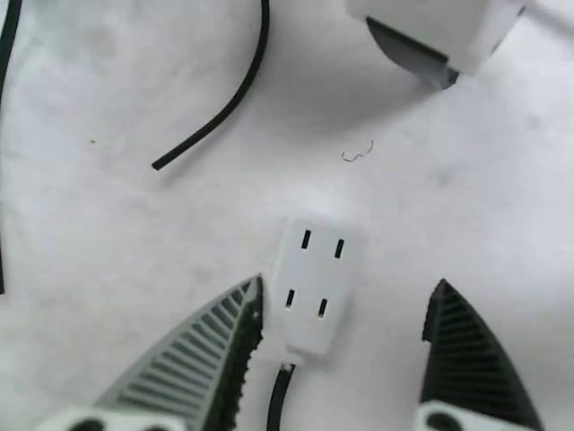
Please report the distance between the lens and the outlet socket near column 309, row 286. Use cm. Format: JSON
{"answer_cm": 16.4}
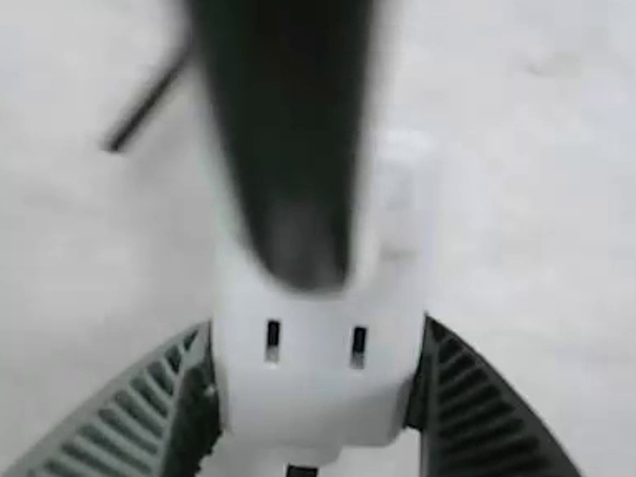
Please report the distance between the lens and point column 32, row 24. Use cm. Format: JSON
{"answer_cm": 11.4}
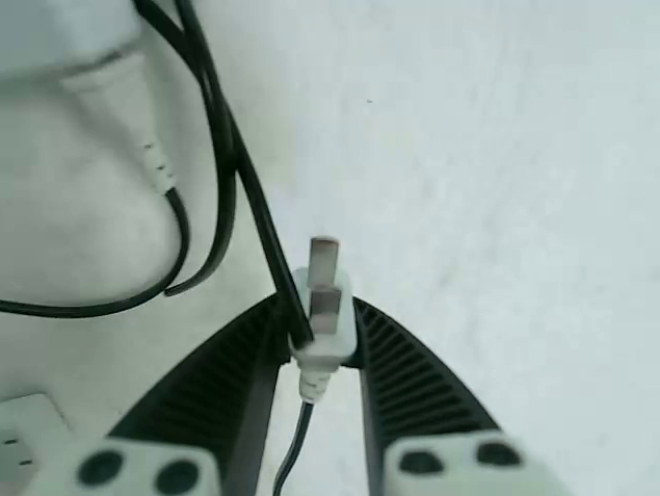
Please report the distance between the lens and the plug near column 326, row 334. Use cm. Format: JSON
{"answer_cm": 12.5}
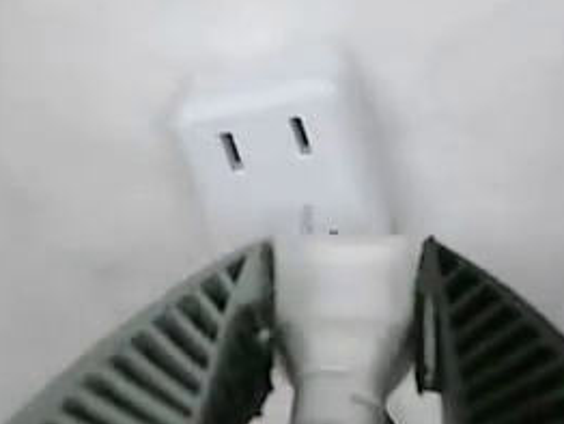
Please report the distance between the lens and point column 186, row 330. Use cm. Format: JSON
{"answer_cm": 11.3}
